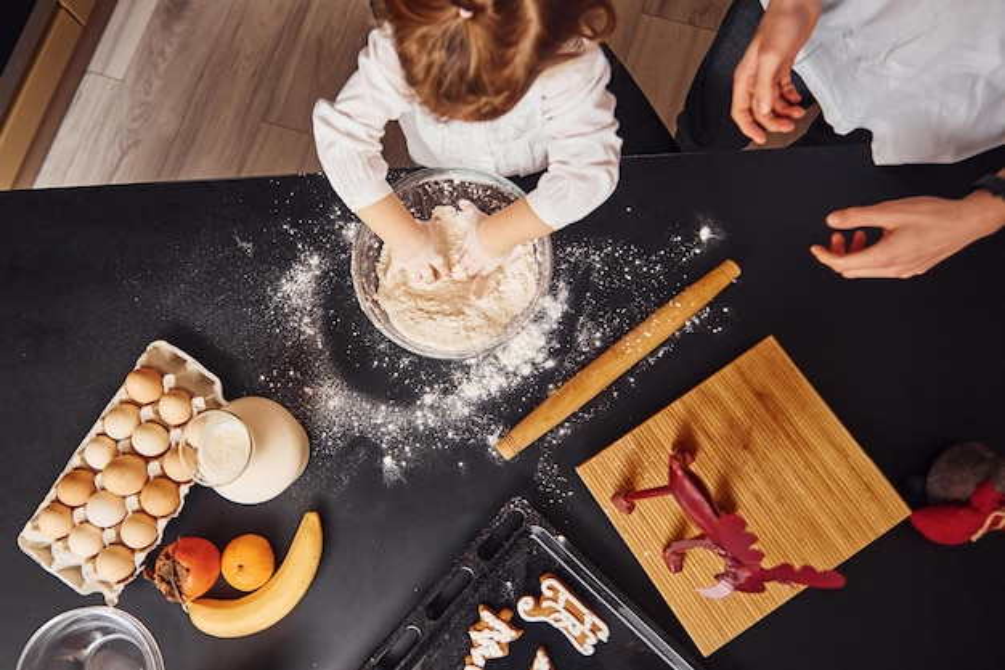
What's your best estimate of how long the wooden rolling pin at <618, 360> is? Answer in feet. Round it.
1
How long is the egg carton at <60, 547> in actual size? Answer in feet. Round it.
1
is the wooden rolling pin at <618, 360> thinner than 0.16 ft across
True or false?
True.
Range to the egg carton at <60, 547>? Answer in feet. Round it.
5
Before the grasp: does the egg carton at <60, 547> fit within a 0.33 ft grip aperture? True or false?
False.
whats closer to the camera the red dinosaur toy at <721, 537> or the glass mixing bowl at <421, 209>
red dinosaur toy
